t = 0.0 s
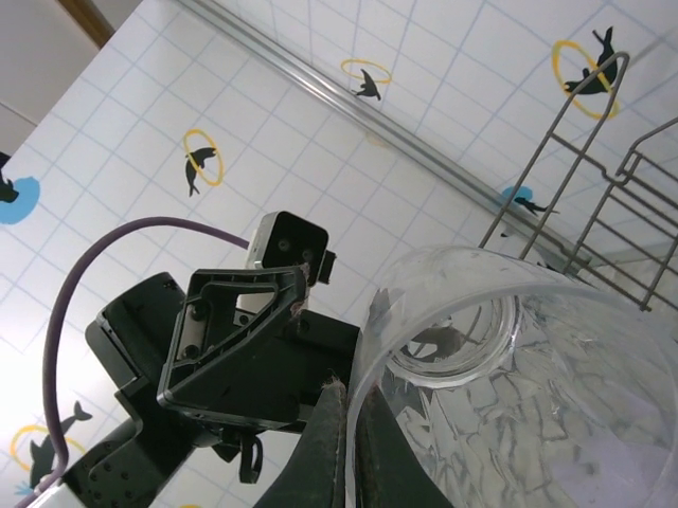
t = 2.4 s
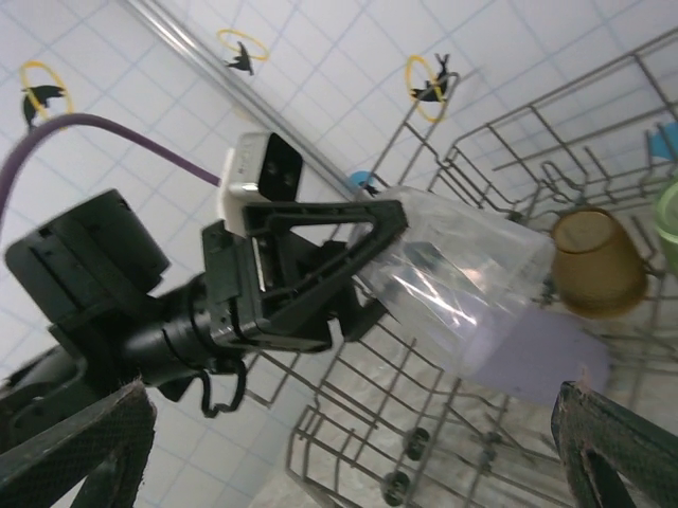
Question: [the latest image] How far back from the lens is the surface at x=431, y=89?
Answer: 57.1 cm

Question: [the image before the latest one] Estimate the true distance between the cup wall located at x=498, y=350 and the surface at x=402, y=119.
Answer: 64.0 cm

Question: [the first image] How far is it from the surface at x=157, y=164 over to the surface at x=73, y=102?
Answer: 19.6 cm

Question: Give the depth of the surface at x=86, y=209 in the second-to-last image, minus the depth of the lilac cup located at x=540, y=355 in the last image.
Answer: 42.6 cm

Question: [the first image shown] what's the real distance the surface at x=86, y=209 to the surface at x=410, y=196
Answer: 58.7 cm

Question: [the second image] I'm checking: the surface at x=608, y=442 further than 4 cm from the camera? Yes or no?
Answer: yes

